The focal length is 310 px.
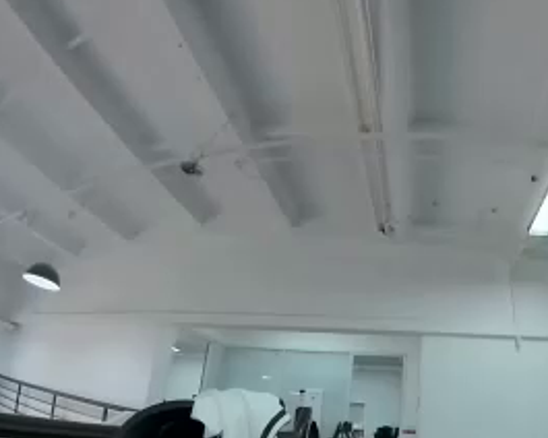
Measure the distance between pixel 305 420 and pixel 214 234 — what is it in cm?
284.5

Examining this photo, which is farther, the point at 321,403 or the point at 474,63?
the point at 321,403

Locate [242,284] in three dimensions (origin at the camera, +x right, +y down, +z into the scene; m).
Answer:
(-0.405, 0.791, 4.033)

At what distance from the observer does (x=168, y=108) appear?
332.5cm

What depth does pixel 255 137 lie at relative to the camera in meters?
3.282

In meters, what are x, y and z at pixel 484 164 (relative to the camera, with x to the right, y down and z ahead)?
(1.781, -0.613, 2.460)

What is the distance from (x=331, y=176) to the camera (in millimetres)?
3372

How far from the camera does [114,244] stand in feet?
18.197

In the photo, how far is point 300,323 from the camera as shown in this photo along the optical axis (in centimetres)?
339.8

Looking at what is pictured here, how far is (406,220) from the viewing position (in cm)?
327.9

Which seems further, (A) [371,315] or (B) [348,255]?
(B) [348,255]

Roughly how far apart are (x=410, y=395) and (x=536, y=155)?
3491 millimetres

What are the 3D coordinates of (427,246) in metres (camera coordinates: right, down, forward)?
(1.683, 0.241, 3.273)

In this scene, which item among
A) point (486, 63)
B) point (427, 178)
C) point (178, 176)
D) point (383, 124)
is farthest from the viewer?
point (178, 176)

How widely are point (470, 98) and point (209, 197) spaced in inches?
125.18

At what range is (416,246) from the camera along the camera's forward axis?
3327 mm

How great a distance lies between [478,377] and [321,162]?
269.4cm

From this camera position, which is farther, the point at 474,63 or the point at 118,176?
the point at 118,176

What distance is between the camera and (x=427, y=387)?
2.487 m

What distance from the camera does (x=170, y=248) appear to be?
4909mm

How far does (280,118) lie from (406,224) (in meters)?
1.695

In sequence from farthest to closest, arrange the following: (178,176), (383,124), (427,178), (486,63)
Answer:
(178,176)
(427,178)
(383,124)
(486,63)

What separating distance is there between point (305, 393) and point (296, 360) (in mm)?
1982
